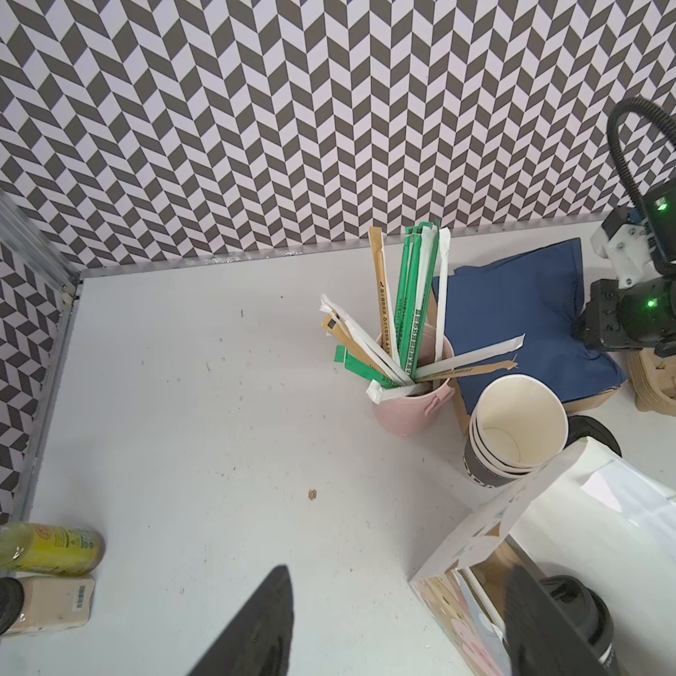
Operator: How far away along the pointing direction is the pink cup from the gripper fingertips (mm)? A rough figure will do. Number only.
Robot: 316
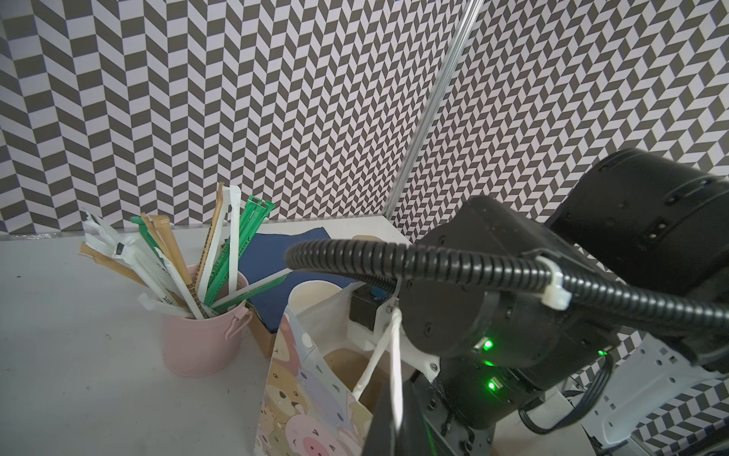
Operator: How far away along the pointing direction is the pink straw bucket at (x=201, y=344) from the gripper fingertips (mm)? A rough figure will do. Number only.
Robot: 175
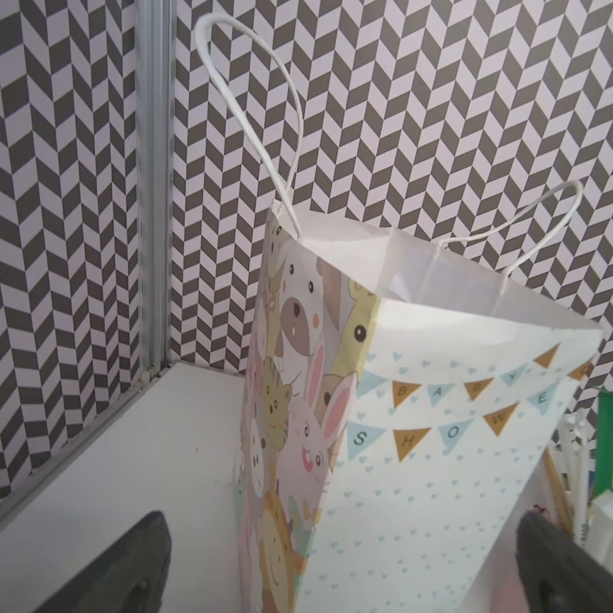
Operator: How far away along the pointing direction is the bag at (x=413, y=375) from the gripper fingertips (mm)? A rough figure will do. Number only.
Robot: 35
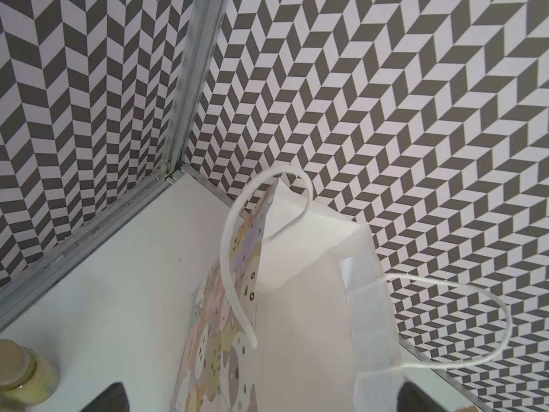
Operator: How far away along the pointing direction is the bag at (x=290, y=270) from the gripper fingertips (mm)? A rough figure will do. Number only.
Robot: 249
